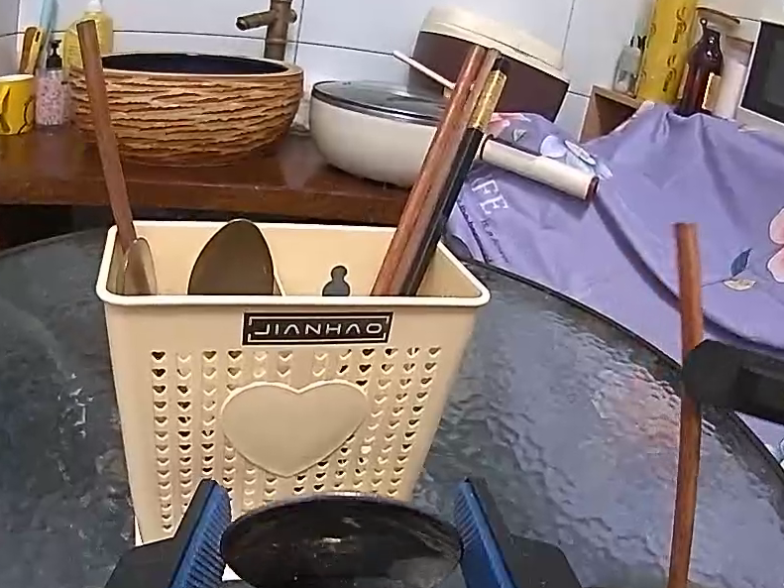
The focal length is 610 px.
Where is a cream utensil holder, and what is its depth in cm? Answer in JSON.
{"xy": [291, 391], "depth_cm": 22.2}
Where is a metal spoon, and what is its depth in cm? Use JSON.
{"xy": [344, 553], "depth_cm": 10.8}
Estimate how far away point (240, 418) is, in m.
0.223
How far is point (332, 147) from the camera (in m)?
0.876
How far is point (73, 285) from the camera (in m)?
0.507
